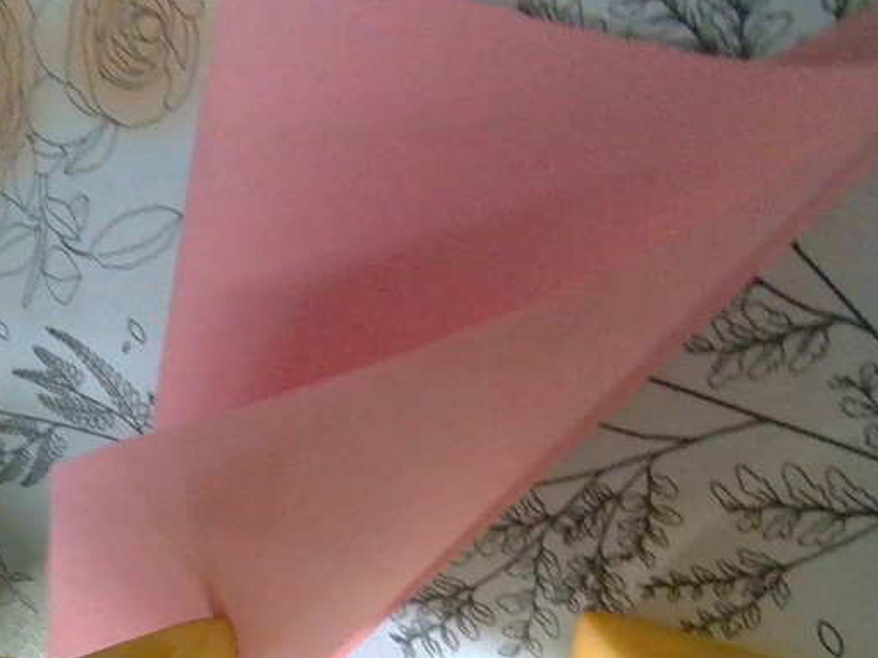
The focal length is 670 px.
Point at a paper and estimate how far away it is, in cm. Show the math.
Pixel: (413, 251)
Opposite edges: (215, 60), (575, 441)
Apparent span = √((575 - 215)² + (441 - 60)²) = 524 px
Actual span ≈ 7.5 cm
Depth = focal length · actual span / apparent span = 670 · 7.5 / 524 = 9.6 cm
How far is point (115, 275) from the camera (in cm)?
11.4
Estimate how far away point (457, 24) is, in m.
0.08
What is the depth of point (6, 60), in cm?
11.5
